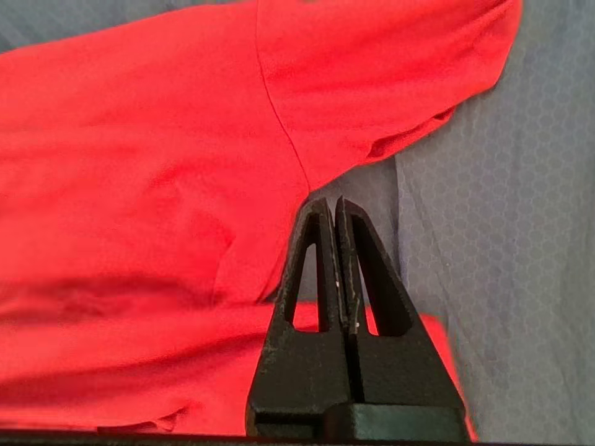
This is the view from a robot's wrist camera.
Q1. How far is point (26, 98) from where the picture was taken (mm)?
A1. 221mm from the camera.

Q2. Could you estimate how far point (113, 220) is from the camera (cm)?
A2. It's 21.6cm away.

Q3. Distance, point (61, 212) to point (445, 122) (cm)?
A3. Estimated: 22.3cm.

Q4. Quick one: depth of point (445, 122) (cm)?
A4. Around 23.5cm.

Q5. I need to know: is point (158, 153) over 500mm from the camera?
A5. no

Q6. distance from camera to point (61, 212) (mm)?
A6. 217mm or so.

